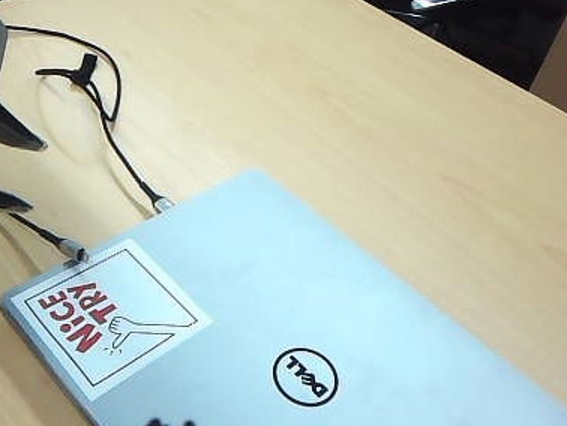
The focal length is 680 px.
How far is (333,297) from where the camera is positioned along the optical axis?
0.471 metres

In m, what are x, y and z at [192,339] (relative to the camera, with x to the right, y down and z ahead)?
(-0.056, 0.078, 0.423)

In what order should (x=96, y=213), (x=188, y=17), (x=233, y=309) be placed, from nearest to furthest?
(x=233, y=309)
(x=96, y=213)
(x=188, y=17)

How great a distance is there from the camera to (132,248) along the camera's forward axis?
1.533 ft

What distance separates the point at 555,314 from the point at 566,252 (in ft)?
0.252

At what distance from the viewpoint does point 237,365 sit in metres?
0.416

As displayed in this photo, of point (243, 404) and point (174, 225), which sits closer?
point (243, 404)

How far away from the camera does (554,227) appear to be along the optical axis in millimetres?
610

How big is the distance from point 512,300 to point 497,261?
0.041 meters

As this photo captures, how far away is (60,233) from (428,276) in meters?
0.279

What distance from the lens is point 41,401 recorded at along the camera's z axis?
0.396 meters

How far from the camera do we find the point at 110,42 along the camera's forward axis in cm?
70.2

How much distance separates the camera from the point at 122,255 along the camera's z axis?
1.512 feet

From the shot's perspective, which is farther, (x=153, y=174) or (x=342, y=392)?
(x=153, y=174)

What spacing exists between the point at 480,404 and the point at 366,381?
0.070m

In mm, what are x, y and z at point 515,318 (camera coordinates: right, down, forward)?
(170, 77, 520)

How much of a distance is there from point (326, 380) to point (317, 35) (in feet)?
1.601

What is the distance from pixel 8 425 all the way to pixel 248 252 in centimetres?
19.0

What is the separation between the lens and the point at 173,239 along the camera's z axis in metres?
0.481

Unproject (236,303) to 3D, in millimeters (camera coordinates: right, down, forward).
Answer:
(-31, 60, 450)

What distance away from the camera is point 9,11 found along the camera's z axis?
2.327ft

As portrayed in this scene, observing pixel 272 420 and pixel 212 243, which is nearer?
pixel 272 420

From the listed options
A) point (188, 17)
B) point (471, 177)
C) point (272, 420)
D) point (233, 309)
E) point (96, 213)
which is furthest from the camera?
point (188, 17)
